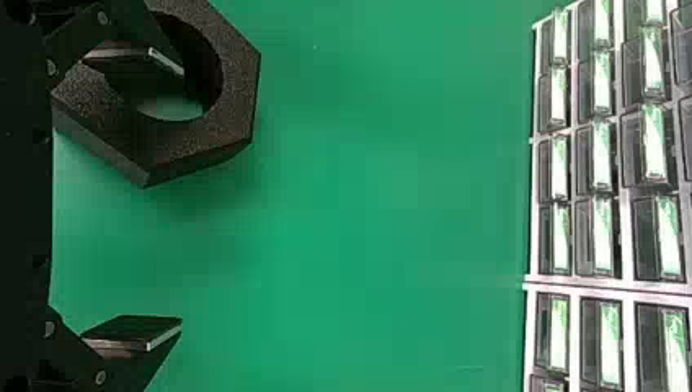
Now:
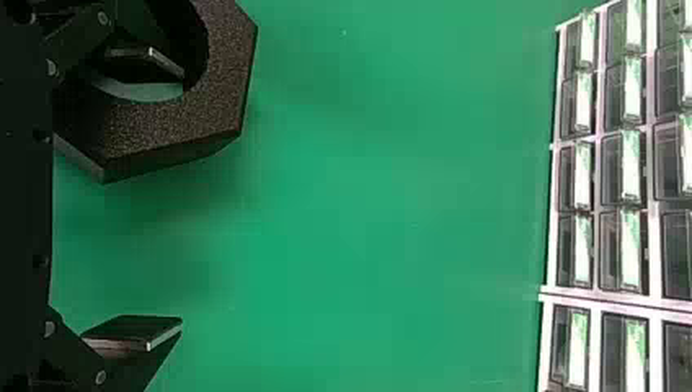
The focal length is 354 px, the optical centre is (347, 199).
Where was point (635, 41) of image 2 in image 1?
[603, 36]
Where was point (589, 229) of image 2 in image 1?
[567, 218]
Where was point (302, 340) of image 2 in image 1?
[288, 330]
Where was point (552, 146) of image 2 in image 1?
[532, 140]
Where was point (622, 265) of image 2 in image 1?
[595, 250]
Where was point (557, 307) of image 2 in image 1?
[539, 295]
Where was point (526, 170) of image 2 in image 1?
[506, 165]
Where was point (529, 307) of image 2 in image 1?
[515, 296]
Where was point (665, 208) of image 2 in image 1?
[635, 194]
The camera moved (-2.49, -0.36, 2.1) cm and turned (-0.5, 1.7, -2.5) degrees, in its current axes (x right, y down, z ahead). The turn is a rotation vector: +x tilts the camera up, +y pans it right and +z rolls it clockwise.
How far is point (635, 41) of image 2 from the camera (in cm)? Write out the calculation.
In image 1: (603, 36)
Lens distortion: small
With the camera's turn undone = (603, 36) rotated by (0.5, -1.7, 2.5) degrees = (595, 47)
Disparity in x = 595 - 635 = -40 px
Pixels from centre = 595 - 347 = 248 px
Depth = (focal length * move right - pixels from centre * move ahead) / disparity = (354 * (-2.49) - 248 * 2.1) / (-40) = (-881.46 - 520.8) / (-40) = -1402.26 / (-40) = 35.1 cm
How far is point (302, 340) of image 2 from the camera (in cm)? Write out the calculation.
In image 1: (288, 330)
Lens distortion: small
With the camera's turn undone = (288, 330) rotated by (0.5, -1.7, 2.5) degrees = (272, 324)
Disparity in x = 272 - 302 = -30 px
Pixels from centre = 272 - 347 = -75 px
Depth = (focal length * move right - pixels from centre * move ahead) / disparity = (354 * (-2.49) - (-75) * 2.1) / (-30) = (-881.46 - (-157.5)) / (-30) = -723.96 / (-30) = 24.1 cm
